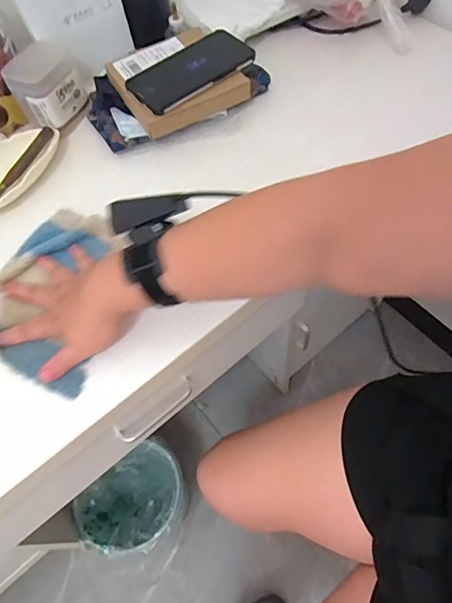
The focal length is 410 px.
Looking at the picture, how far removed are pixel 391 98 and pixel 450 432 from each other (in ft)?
1.54

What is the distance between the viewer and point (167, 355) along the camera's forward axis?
16.23 inches

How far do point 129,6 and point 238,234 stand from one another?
0.47 m

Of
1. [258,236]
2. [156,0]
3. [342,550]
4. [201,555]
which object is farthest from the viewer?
[201,555]

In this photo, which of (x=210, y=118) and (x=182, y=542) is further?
(x=182, y=542)

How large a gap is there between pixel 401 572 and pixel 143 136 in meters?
0.57

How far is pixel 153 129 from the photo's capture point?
513 mm

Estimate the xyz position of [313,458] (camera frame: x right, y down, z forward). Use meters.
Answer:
(0.111, 0.200, 0.520)

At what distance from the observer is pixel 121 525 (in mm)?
818

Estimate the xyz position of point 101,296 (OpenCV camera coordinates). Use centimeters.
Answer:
(-11.0, -0.5, 36.9)

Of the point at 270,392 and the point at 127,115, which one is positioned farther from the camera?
the point at 270,392

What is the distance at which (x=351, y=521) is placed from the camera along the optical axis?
1.622 ft

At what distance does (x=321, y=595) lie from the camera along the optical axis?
36.67 inches

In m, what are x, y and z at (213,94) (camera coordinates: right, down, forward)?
(-0.015, -0.265, 0.528)

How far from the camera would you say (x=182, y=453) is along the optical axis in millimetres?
1073

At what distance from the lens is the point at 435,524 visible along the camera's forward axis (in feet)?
1.15

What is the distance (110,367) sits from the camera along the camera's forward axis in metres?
0.41

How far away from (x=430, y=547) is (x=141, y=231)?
14.81 inches

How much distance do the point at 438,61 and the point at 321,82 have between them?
0.19 meters

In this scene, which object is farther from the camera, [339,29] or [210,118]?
[339,29]

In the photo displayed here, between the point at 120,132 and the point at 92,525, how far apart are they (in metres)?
0.72

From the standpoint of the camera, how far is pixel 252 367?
1152 mm

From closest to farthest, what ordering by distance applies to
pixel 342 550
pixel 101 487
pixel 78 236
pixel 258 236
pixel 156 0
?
pixel 258 236 → pixel 78 236 → pixel 342 550 → pixel 156 0 → pixel 101 487
